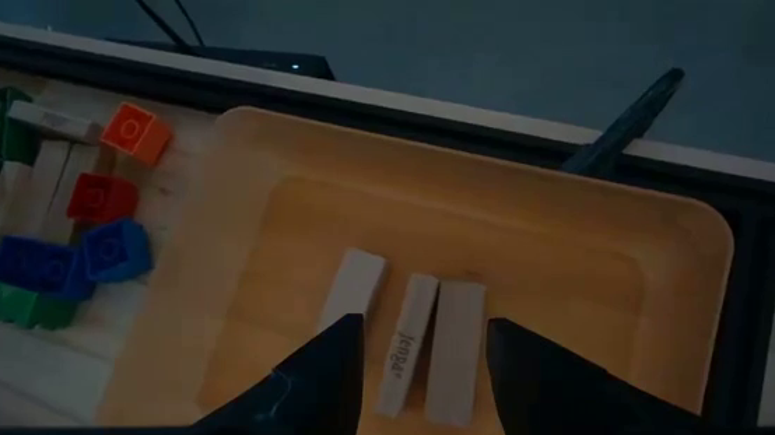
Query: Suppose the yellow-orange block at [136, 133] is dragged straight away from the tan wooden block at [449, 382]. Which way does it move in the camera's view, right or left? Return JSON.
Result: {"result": "left"}
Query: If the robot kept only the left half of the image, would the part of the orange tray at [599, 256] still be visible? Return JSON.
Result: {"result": "no"}
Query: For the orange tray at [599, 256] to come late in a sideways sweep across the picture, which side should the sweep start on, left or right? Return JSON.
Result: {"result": "left"}
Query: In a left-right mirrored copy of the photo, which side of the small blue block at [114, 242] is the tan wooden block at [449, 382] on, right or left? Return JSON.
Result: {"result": "left"}
